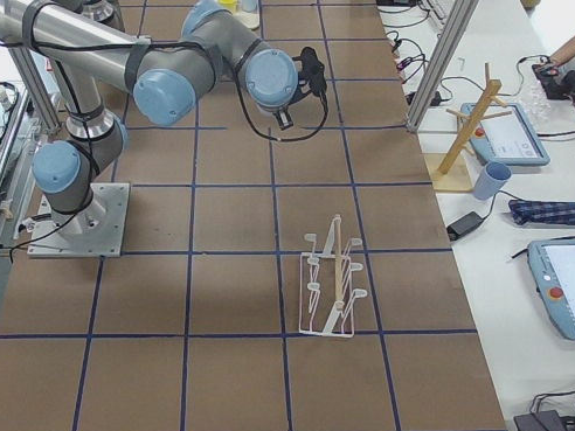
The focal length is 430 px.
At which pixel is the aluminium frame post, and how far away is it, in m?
(455, 27), 1.108 m
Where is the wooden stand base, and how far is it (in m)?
(451, 169), 1.397 m
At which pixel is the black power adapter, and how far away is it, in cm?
(473, 220), 130.3 cm
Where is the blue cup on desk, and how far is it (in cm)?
(494, 174), 131.0 cm
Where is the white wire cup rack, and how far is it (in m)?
(325, 305), 1.085 m
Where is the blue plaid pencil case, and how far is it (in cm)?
(522, 210), 130.5 cm
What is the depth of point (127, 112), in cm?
145.7
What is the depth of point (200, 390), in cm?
99.8
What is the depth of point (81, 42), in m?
0.63
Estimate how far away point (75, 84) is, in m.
0.94
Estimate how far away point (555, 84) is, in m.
1.58
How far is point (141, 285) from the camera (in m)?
1.13
